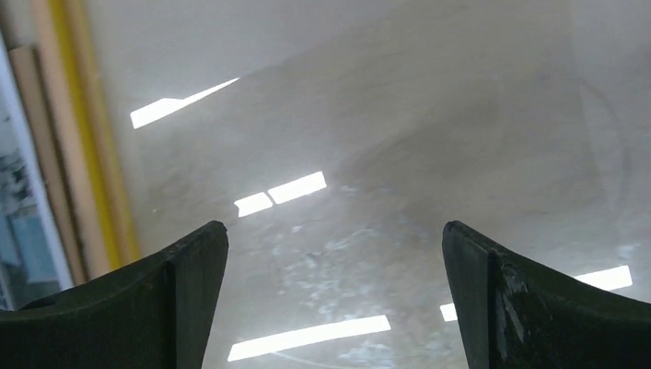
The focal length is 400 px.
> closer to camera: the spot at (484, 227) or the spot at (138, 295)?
spot at (138, 295)
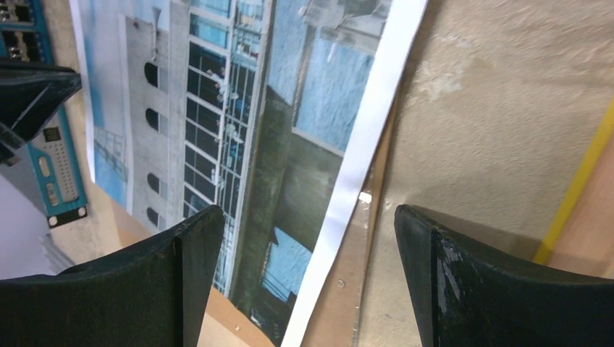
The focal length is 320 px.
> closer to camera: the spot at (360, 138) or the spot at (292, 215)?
spot at (360, 138)
